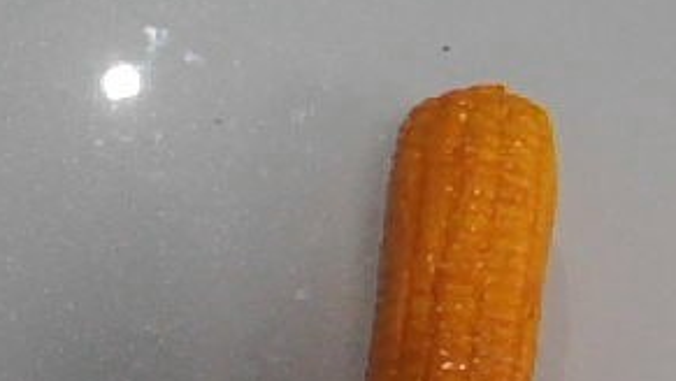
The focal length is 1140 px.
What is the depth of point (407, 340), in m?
0.26
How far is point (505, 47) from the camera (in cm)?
35.0
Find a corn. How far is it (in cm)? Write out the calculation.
Pixel: (461, 351)
Edge pixels: (370, 353), (534, 372)
Span in the image = √((534 − 370)² + (372 − 353)²) = 165 px
Actual span ≈ 3.9 cm
Distance = focal length × actual span ÷ span in the image = 1140 × 3.9 ÷ 165 = 26.9 cm
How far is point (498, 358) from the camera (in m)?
0.26
